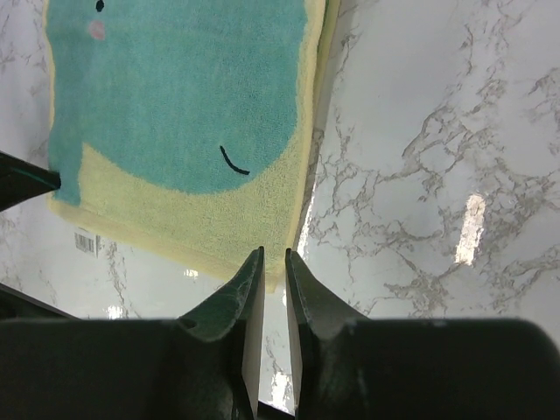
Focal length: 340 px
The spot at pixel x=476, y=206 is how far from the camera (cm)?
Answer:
around 18.0 cm
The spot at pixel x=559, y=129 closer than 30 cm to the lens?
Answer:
yes
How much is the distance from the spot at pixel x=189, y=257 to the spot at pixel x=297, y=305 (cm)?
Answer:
around 18.9 cm
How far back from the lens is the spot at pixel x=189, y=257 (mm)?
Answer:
around 262 mm
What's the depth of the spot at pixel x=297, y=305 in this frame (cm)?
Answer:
around 8.8 cm
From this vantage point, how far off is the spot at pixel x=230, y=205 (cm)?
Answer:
around 24.1 cm
